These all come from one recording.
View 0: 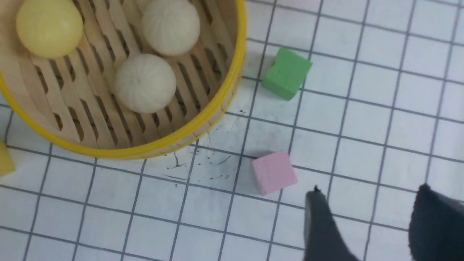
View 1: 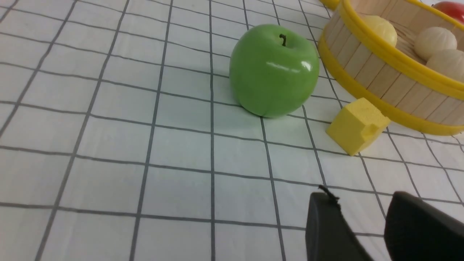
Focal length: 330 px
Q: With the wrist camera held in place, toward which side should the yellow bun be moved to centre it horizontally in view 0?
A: right
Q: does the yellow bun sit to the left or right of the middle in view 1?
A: right
